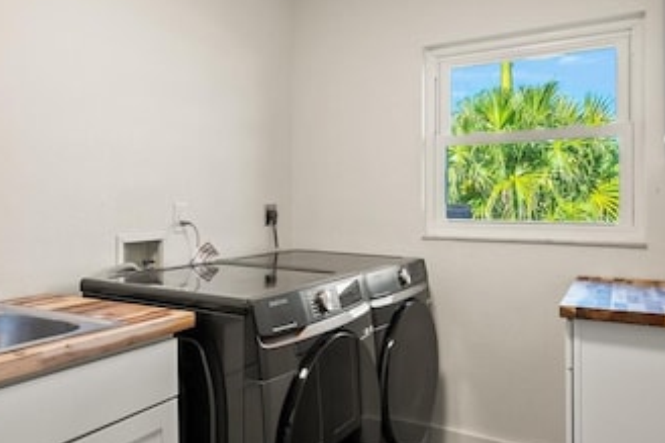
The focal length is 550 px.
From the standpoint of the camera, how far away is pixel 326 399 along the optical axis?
1.67m

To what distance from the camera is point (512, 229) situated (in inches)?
105

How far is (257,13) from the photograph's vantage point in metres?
2.76

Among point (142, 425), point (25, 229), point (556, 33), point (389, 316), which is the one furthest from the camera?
point (556, 33)

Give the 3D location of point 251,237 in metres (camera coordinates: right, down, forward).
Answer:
(-0.42, 0.08, 2.73)

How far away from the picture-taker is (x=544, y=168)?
8.71ft

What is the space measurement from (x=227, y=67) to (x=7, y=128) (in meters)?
1.19

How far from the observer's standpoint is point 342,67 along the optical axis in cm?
294

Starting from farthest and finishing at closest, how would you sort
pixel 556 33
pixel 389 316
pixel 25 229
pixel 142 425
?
pixel 556 33, pixel 389 316, pixel 25 229, pixel 142 425

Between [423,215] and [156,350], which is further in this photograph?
[423,215]

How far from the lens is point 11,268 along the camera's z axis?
61.8 inches

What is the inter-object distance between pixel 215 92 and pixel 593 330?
68.9 inches

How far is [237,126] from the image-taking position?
8.62 ft

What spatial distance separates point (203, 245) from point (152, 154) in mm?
478

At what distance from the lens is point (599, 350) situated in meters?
1.77

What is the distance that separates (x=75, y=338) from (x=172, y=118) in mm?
1278

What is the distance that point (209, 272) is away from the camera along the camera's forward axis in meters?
2.03

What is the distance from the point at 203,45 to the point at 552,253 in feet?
5.87

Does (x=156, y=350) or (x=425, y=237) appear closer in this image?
(x=156, y=350)

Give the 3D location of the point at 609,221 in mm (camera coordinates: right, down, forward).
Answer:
(1157, -5, 2526)

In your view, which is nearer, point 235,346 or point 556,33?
point 235,346

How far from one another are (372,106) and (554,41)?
0.86 meters

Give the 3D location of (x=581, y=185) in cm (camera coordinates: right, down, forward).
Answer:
(107, -17, 259)
